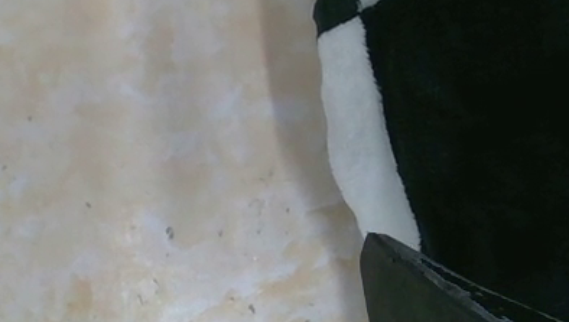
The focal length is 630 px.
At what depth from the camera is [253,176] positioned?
320 mm

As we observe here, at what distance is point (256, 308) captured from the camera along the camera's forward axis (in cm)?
32.0

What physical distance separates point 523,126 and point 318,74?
0.516 feet

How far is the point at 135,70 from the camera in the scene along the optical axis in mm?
315

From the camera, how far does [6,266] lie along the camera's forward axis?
30.8 cm

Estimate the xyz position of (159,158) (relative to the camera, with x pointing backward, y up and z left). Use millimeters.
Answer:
(-316, 1, 65)

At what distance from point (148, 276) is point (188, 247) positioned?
26 millimetres

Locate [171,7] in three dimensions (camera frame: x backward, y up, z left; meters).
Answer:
(-0.316, 0.079, 0.059)

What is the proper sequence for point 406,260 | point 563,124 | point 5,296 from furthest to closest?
point 5,296, point 563,124, point 406,260

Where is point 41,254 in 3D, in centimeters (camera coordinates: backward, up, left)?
(-31.0, -4.9, 12.6)

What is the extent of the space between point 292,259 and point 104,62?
5.48 inches

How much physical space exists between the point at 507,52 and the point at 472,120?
22mm

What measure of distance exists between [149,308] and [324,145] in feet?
0.401

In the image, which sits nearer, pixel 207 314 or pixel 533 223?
pixel 533 223

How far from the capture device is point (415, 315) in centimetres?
11.9

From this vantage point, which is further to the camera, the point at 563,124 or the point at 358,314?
the point at 358,314

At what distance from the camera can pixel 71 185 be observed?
311 millimetres

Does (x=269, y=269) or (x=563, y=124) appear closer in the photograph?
(x=563, y=124)

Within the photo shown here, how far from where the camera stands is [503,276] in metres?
0.190

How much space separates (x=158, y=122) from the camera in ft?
1.036

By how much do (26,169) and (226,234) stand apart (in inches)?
4.29

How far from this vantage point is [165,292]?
316 mm

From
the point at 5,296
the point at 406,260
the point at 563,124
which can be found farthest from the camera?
the point at 5,296
